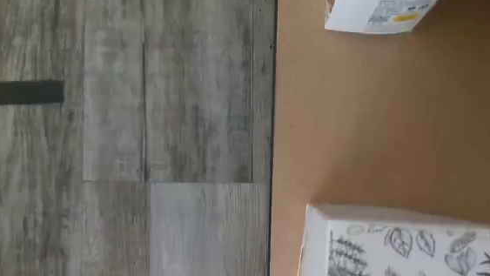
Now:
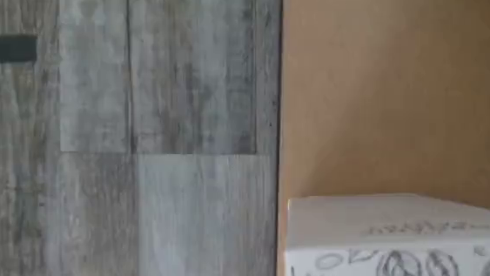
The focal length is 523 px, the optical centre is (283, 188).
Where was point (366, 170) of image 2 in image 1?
[345, 196]
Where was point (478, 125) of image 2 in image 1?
[437, 160]
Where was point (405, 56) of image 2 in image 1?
[376, 102]
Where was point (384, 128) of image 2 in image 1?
[360, 162]
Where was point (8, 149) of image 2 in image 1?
[37, 178]
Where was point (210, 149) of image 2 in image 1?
[212, 178]
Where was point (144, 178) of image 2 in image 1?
[155, 204]
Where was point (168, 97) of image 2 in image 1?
[177, 133]
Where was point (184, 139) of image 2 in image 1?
[190, 170]
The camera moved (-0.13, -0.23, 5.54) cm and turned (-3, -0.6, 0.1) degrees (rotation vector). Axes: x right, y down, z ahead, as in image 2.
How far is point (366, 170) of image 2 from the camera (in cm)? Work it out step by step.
Same point in image 1: (345, 196)
Lens distortion: small
Corrected for the turn = (345, 196) rotated by (3, 0.6, -0.1) degrees = (351, 168)
Parallax in x = 351 − 366 = -15 px
Pixels from centre = 351 − 283 = 68 px
Depth = (focal length × move right − pixels from centre × move ahead) ÷ parallax = (523 × (-0.13) − 68 × 5.54) ÷ (-15) = (-67.99 − 376.72) ÷ (-15) = -444.71 ÷ (-15) = 29.6 cm
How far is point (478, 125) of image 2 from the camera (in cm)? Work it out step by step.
Same point in image 1: (437, 160)
Lens distortion: small
Corrected for the turn = (437, 160) rotated by (3, 0.6, -0.1) degrees = (444, 132)
Parallax in x = 444 − 478 = -34 px
Pixels from centre = 444 − 283 = 161 px
Depth = (focal length × move right − pixels from centre × move ahead) ÷ parallax = (523 × (-0.13) − 161 × 5.54) ÷ (-34) = (-67.99 − 891.94) ÷ (-34) = -959.93 ÷ (-34) = 28.2 cm
